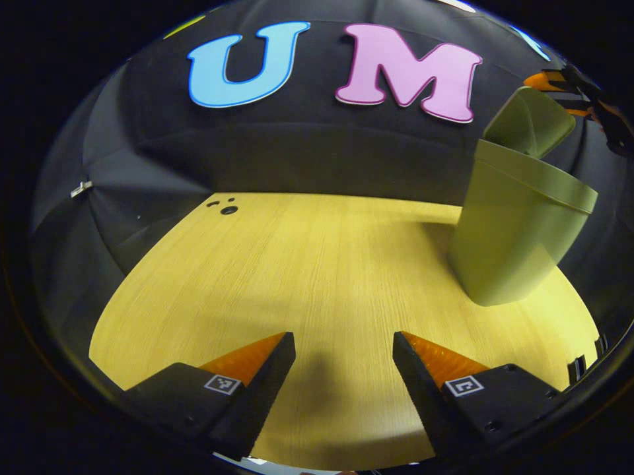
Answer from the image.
Point <273, 256> is it farther from camera than point <187, 351>? (yes/no)
Yes.
How far do you reckon the bare wooden tabletop located at <316, 277> is from point <187, 339>?
25.3cm.
Need depth of the bare wooden tabletop located at <316, 277> from the camera.
36.1cm.
Need to know if point <421, 265> is further from the camera than point <290, 207>. (yes/no)
No.
between point <294, 148> and point <187, 339> which is further from camera
Point <294, 148>.
Tell me the distance from the viewpoint to point <225, 222>.
52.4cm.
